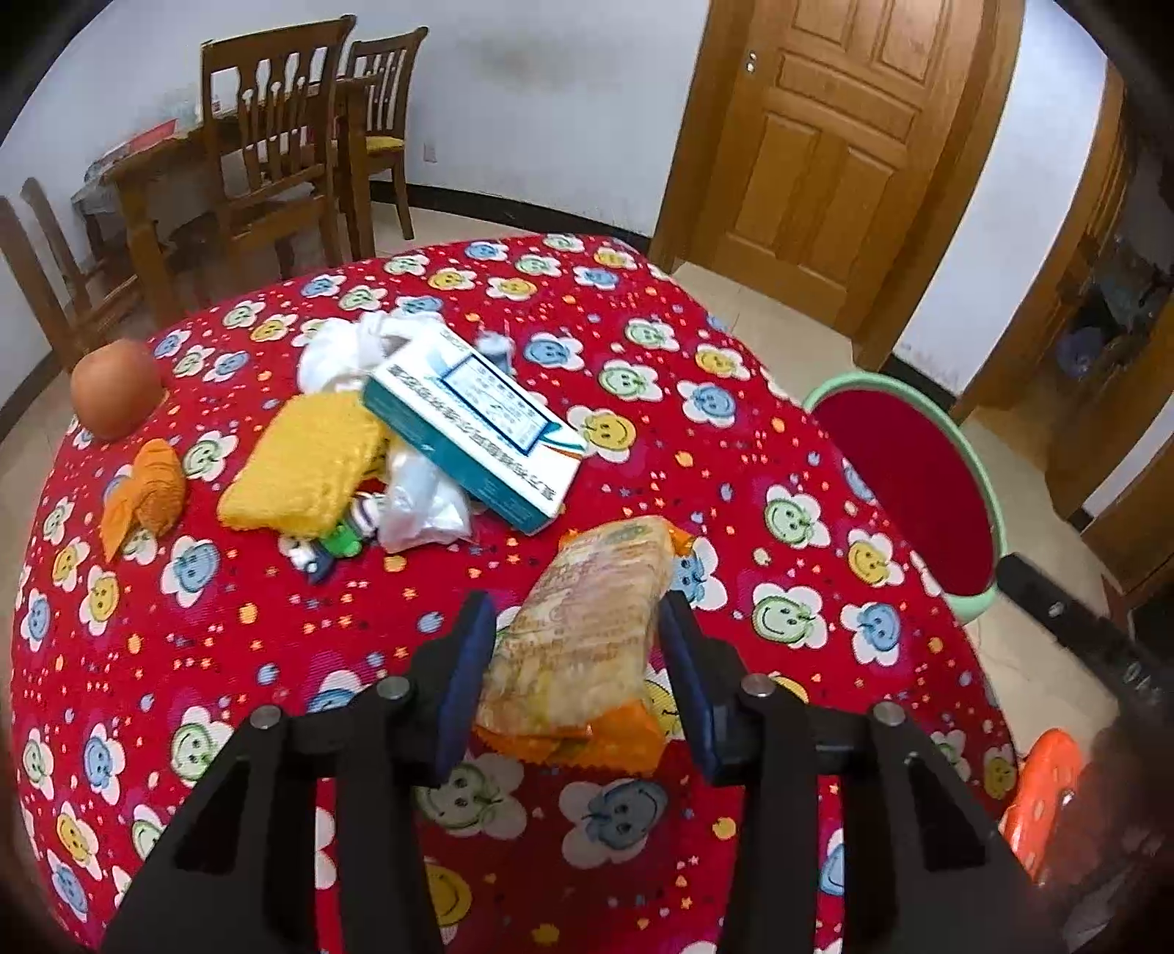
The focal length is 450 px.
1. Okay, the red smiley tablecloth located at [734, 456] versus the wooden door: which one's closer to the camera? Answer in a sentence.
The closer one is the red smiley tablecloth.
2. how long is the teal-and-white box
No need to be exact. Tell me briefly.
About 9 centimetres.
